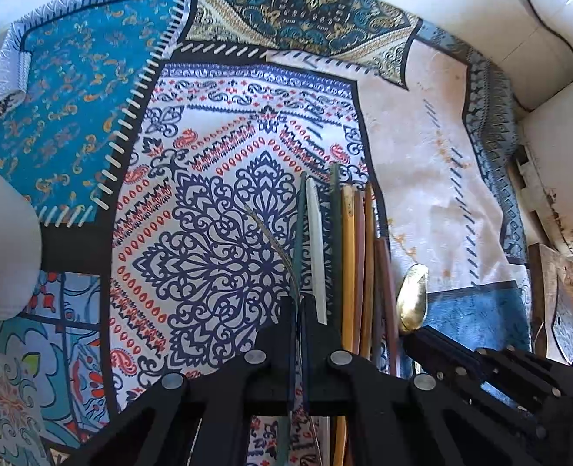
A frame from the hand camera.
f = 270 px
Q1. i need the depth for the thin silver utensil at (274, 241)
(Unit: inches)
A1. 5.9 in.

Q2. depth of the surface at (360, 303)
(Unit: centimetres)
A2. 14.7 cm.

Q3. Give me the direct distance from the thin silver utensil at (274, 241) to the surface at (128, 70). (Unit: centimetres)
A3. 18.7 cm.

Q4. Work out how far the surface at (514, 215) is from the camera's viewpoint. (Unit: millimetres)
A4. 240 mm.

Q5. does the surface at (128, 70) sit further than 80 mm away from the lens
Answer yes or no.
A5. Yes.

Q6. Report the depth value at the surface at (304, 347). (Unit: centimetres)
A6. 8.3 cm.

